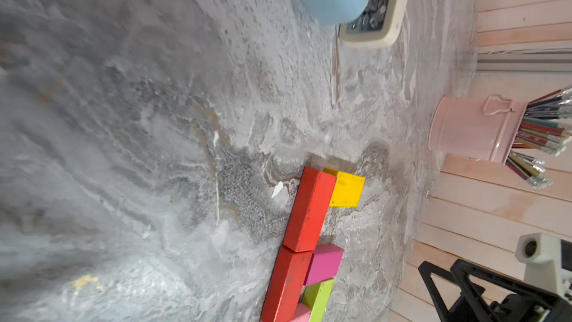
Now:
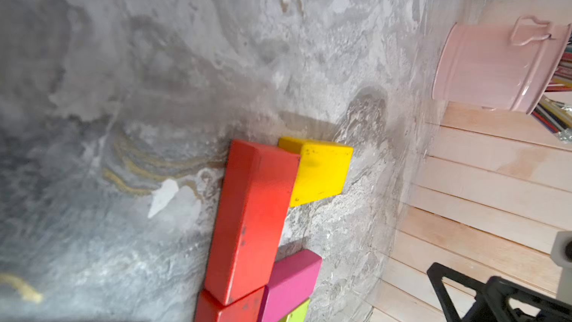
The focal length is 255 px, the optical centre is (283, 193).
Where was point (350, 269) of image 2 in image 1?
[362, 278]
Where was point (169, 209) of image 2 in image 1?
[278, 195]
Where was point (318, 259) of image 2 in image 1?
[341, 251]
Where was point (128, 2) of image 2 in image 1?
[283, 113]
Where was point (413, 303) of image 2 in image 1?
out of view
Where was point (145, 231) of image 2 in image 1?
[269, 204]
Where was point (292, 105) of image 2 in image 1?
[332, 151]
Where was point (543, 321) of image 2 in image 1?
[504, 304]
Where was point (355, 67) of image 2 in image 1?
[366, 130]
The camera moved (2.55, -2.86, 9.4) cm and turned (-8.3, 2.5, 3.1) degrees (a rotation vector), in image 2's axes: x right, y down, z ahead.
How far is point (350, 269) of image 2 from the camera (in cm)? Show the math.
In image 1: (362, 278)
Lens distortion: small, but non-square pixels can throw off triangulation
Depth by eye ≈ 30.6 cm
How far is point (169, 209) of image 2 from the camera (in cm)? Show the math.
In image 1: (278, 195)
Lens distortion: small
Without the rotation = (278, 195) rotated by (8.3, -2.5, -3.1) degrees = (266, 158)
Shift in x = 266 − 169 = 97 px
Pixels from centre = 266 − 283 = -17 px
Depth = (focal length × move right − pixels from centre × move ahead) / shift = (255 × 2.55 − (-17) × 9.4) / 97 = (650.25 − (-159.8)) / 97 = 810.05 / 97 = 8.4 cm
